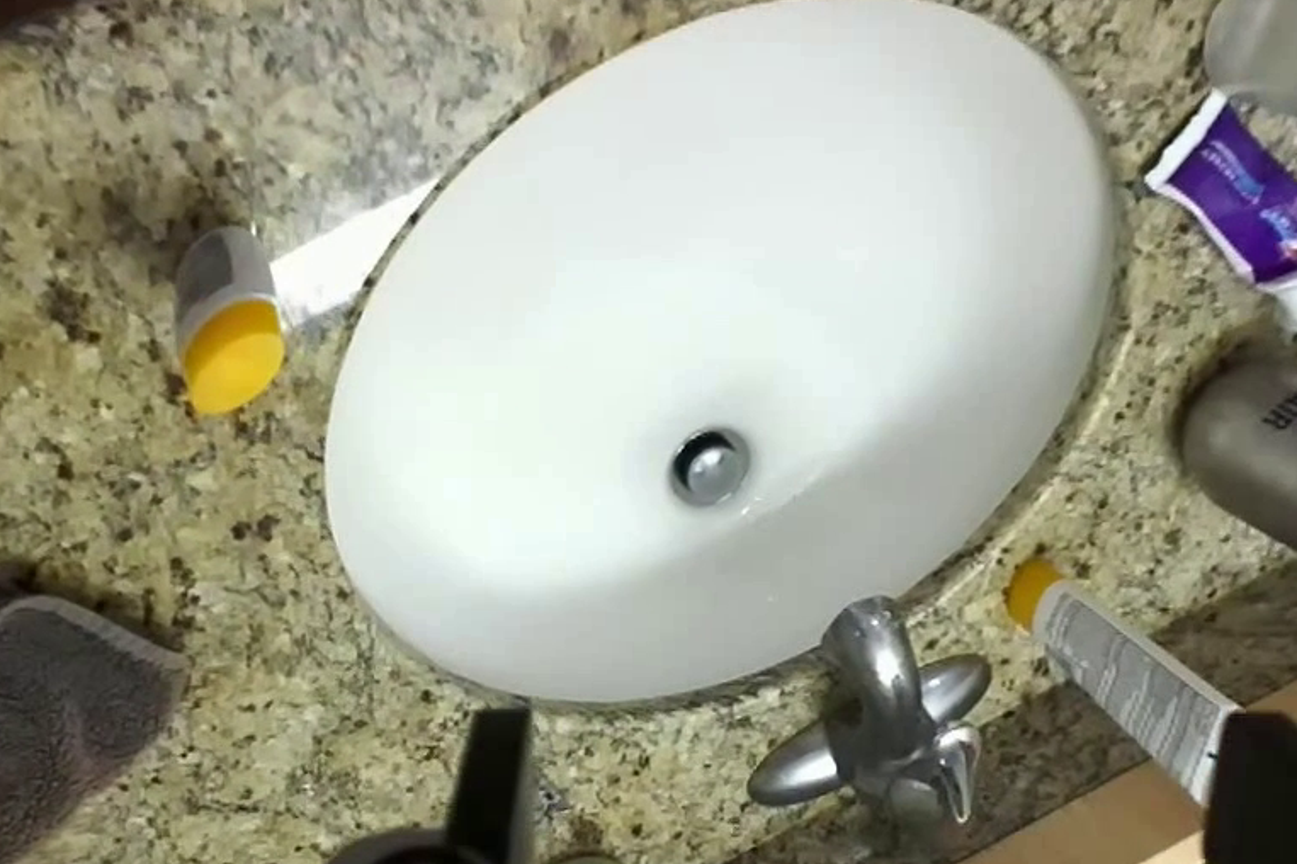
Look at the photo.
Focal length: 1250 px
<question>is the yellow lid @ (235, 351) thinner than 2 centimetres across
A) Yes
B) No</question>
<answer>B</answer>
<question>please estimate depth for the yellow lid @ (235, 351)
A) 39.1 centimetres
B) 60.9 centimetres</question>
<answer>A</answer>
